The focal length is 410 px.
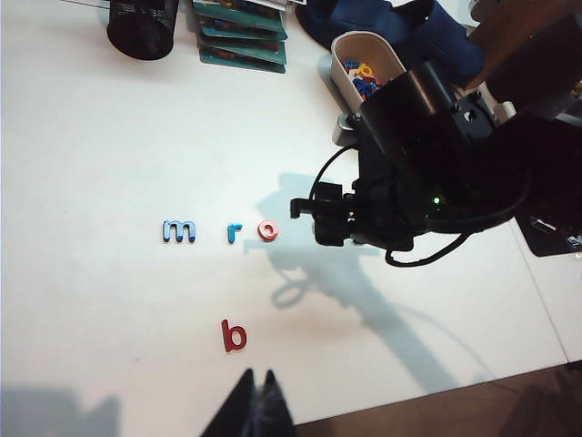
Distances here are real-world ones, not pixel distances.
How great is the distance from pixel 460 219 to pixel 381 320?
27.0 centimetres

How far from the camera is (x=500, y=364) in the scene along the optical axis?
538 mm

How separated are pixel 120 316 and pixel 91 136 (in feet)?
0.694

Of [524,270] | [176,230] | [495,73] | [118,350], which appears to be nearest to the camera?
[118,350]

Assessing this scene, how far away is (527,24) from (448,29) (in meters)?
0.130

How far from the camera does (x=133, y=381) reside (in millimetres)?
379

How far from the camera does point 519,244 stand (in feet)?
2.163

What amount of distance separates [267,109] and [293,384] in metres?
0.368

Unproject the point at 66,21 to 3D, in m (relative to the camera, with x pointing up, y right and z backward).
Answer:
(0.254, -0.297, -0.530)

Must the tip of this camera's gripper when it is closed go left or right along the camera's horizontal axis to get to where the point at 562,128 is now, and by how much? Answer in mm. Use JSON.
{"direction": "right", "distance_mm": 143}

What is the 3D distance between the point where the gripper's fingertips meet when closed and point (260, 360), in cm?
35.2

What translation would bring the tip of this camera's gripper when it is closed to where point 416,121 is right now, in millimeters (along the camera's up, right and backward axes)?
(100, 84, -167)

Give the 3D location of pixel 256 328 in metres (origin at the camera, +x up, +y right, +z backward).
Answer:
(-0.116, -0.045, -0.442)

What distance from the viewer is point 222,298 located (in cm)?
44.4

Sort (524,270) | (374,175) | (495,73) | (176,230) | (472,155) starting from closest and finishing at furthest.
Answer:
(472,155) < (374,175) < (176,230) < (524,270) < (495,73)

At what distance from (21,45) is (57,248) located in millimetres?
268

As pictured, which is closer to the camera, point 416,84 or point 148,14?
point 416,84

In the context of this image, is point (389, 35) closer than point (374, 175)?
No

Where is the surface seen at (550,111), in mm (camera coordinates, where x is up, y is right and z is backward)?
(60, 139, -230)

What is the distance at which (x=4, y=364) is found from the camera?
13.74 inches

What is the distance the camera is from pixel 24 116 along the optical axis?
453 mm

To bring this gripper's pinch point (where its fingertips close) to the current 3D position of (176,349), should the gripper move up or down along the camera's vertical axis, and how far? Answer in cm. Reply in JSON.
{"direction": "down", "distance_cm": 8.8}

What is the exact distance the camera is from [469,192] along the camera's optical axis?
252 mm

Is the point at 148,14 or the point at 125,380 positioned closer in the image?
the point at 125,380

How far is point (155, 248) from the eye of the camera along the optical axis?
1.449 feet

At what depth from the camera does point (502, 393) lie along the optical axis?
4.485 feet

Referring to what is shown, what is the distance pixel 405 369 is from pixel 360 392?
0.067m
